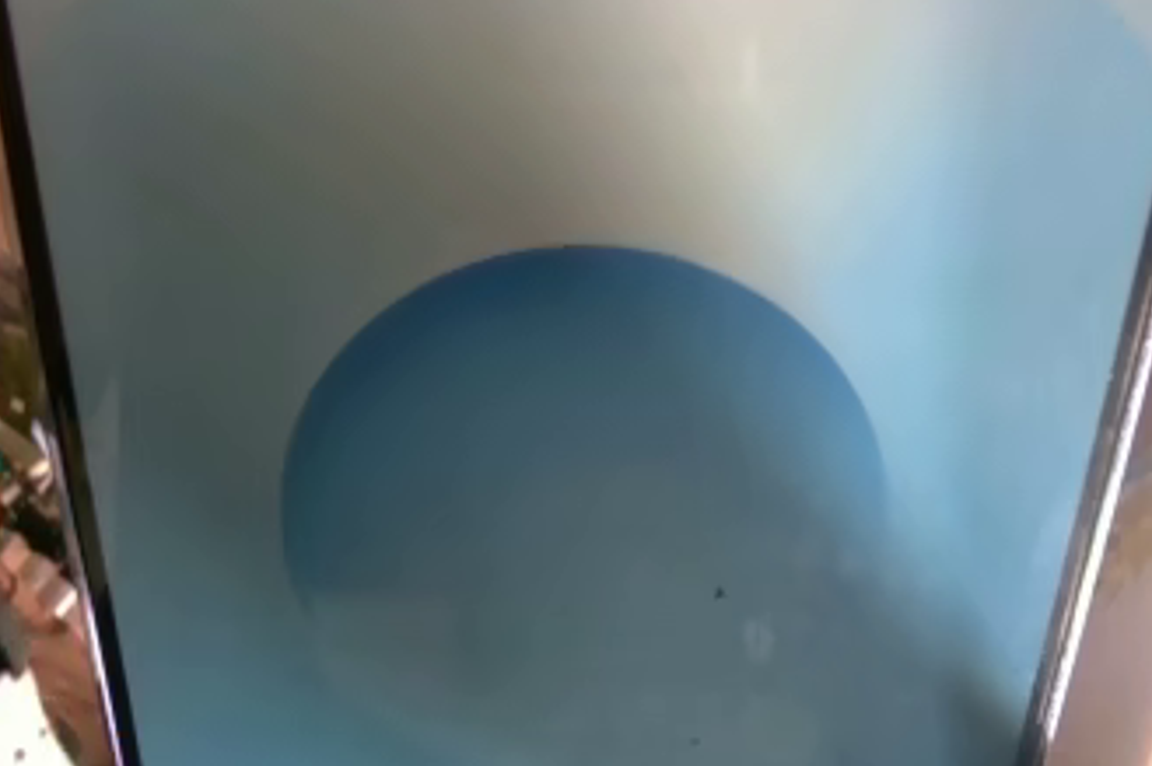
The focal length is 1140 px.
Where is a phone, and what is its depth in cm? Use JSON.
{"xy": [600, 138], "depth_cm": 6.4}
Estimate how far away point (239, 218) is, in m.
0.07
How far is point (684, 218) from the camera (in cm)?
6.6
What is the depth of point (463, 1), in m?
0.06
